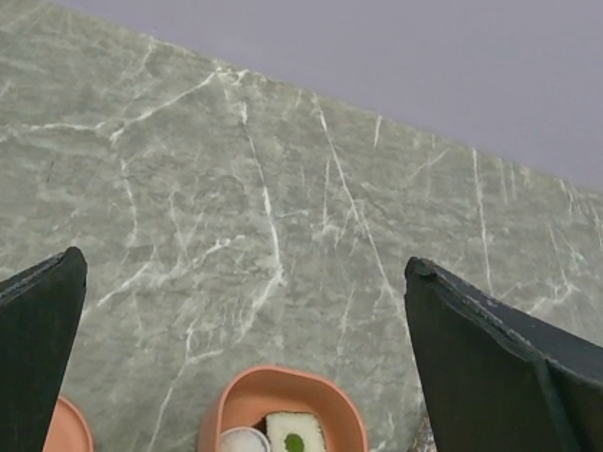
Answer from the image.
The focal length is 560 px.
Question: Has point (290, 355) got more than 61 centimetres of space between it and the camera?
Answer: no

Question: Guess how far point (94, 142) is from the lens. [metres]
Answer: 0.451 metres

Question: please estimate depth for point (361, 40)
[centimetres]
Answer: 60.6 centimetres

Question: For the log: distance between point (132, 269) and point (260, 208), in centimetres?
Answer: 13.7 centimetres

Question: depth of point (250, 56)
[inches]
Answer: 23.7 inches

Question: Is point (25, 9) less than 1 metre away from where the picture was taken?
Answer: yes

